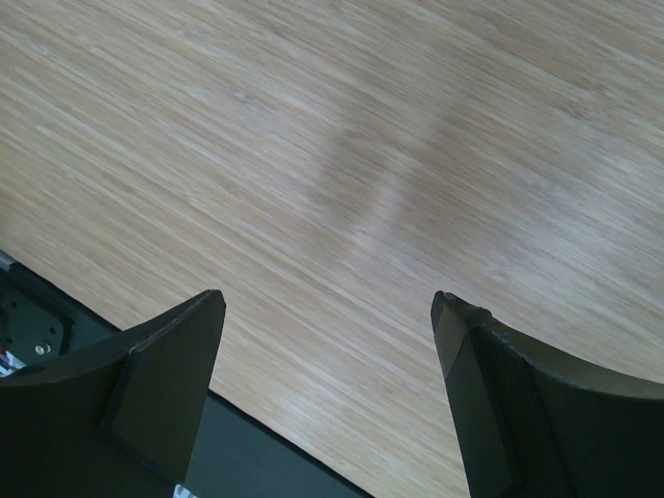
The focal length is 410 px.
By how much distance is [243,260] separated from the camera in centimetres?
26.0

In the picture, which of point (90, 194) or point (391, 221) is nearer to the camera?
point (391, 221)

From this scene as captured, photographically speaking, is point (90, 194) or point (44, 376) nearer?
point (44, 376)

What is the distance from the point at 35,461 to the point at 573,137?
0.705 ft

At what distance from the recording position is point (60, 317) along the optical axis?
1.050 feet

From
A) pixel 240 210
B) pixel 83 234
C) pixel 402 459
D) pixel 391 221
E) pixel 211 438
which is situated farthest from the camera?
pixel 211 438

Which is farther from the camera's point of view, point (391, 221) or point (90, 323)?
point (90, 323)

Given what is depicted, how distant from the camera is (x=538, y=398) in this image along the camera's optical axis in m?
0.074

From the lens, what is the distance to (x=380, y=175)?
0.711 ft

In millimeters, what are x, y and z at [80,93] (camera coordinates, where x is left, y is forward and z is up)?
(163, 258, 99)

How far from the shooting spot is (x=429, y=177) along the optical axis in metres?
0.210

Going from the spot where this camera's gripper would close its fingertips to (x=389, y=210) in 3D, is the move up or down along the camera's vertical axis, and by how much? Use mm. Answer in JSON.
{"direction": "up", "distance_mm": 39}

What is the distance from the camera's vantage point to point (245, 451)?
1.018 feet

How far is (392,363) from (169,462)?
168 millimetres

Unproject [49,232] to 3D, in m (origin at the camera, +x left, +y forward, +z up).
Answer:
(0.216, 0.305, 0.012)

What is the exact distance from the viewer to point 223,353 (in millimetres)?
290

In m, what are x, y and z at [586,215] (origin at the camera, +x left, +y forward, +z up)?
(-0.121, 0.193, 0.016)

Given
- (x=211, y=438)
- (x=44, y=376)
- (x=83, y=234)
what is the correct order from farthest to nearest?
1. (x=211, y=438)
2. (x=83, y=234)
3. (x=44, y=376)

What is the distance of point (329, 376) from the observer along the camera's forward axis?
10.54 inches

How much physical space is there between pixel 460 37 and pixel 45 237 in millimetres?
318

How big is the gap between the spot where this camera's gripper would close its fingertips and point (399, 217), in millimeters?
88

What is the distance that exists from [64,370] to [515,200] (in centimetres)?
19.4

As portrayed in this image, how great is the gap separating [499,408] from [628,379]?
0.094ft

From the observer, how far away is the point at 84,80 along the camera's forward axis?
0.834 ft

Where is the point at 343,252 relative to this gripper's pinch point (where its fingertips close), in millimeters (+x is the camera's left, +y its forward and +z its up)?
(-9, 88, 16)

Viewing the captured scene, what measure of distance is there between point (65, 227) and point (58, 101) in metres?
0.090

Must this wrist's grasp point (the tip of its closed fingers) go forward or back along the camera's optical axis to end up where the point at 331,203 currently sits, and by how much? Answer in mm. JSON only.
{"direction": "forward", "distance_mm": 81}
